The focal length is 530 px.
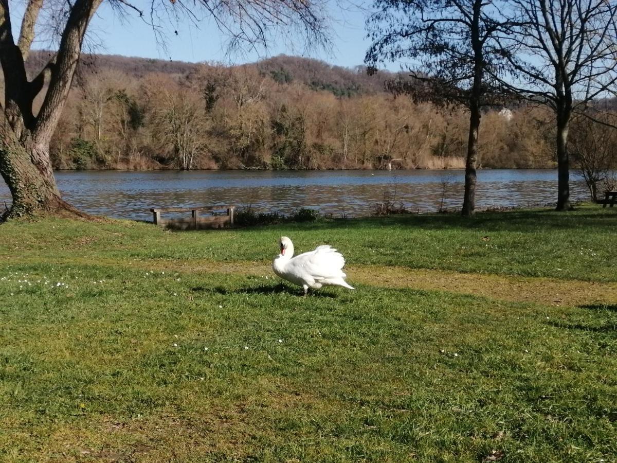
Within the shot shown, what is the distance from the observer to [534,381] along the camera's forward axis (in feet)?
18.0

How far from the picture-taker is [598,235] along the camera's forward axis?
1641cm

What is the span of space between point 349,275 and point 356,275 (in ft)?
0.55

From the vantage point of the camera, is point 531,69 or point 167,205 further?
point 167,205

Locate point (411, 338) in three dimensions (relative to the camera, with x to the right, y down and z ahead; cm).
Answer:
(136, 142, 697)

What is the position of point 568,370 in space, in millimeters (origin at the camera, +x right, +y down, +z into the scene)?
(2898, 1545, 5879)

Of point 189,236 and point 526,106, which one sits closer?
point 189,236

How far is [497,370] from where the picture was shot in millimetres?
5816

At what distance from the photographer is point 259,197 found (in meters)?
45.2

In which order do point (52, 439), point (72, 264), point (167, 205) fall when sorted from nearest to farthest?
point (52, 439)
point (72, 264)
point (167, 205)

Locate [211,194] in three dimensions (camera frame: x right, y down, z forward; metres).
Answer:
(-8.83, -3.35, 48.03)

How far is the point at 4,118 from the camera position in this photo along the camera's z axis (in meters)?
18.3

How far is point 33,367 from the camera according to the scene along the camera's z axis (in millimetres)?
5727

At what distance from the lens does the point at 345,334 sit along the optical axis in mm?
7027

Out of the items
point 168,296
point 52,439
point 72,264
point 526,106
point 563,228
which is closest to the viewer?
point 52,439

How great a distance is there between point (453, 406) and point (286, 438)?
163cm

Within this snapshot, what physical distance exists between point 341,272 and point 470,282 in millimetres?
3971

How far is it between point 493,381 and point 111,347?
445 centimetres

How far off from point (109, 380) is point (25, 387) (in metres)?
0.77

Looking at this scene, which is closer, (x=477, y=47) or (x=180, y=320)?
(x=180, y=320)

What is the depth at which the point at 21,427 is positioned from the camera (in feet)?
14.5

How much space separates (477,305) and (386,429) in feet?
16.7

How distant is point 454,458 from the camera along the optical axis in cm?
400
